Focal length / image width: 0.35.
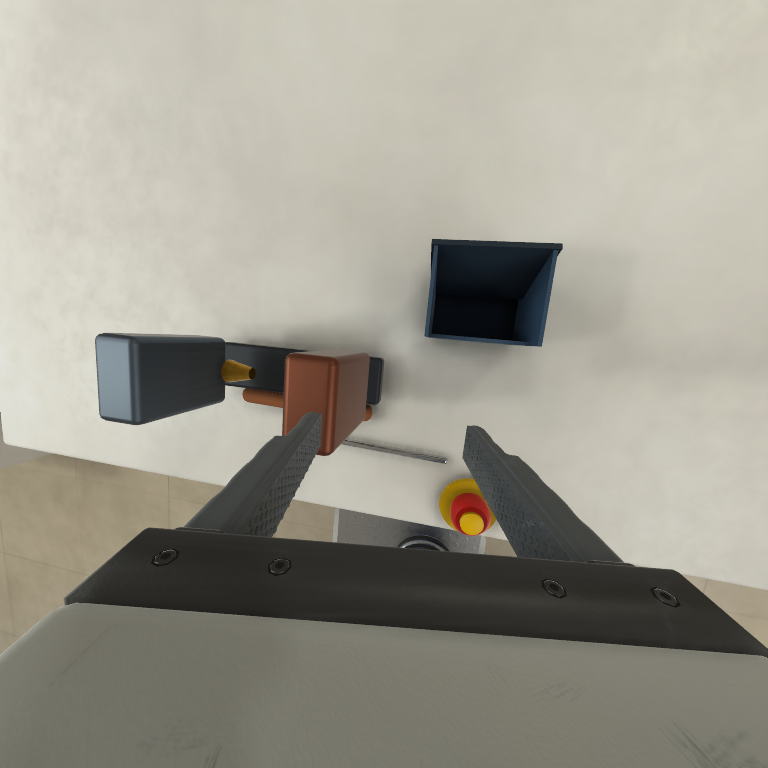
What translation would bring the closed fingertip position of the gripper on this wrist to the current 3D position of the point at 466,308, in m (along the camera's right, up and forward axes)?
(0.110, 0.142, 0.220)

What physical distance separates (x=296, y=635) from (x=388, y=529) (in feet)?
3.699

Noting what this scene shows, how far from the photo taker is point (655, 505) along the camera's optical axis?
424 mm

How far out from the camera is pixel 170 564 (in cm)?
6.2

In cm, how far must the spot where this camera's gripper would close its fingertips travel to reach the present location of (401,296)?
29.4

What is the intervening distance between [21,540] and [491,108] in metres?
3.022

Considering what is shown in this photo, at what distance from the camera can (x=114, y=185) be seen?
508mm

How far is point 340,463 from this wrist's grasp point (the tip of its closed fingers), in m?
0.323

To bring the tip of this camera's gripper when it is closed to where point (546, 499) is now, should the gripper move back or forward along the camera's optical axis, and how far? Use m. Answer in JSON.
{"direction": "back", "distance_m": 0.087}

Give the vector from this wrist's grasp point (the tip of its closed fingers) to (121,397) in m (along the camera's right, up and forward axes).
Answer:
(-0.263, 0.022, 0.089)

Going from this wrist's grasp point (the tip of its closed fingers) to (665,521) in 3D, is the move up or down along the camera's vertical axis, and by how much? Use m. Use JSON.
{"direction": "down", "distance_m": 0.159}

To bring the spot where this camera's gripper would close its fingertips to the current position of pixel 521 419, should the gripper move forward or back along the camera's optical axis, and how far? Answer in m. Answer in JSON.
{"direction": "forward", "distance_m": 0.236}

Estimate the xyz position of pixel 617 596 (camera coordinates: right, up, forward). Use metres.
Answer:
(0.049, -0.045, 0.064)

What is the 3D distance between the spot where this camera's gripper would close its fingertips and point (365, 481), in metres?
0.323

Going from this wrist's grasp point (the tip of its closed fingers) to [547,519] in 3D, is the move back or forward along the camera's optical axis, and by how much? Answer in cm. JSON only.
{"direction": "back", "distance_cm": 9.8}

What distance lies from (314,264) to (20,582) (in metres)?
2.932

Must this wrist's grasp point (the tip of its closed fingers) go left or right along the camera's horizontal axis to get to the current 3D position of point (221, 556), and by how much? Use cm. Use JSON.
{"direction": "left", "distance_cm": 4.1}

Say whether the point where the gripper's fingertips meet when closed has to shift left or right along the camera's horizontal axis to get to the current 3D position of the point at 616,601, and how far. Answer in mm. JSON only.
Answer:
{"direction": "right", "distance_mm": 42}

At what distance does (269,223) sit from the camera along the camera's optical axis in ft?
1.537

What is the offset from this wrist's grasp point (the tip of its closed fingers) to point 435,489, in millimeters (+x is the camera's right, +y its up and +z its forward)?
(76, -133, 274)
